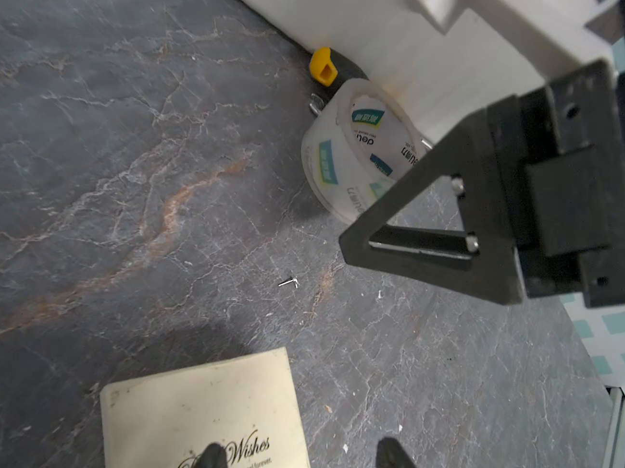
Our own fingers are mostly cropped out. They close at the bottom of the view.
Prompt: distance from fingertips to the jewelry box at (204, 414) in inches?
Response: 2.1 inches

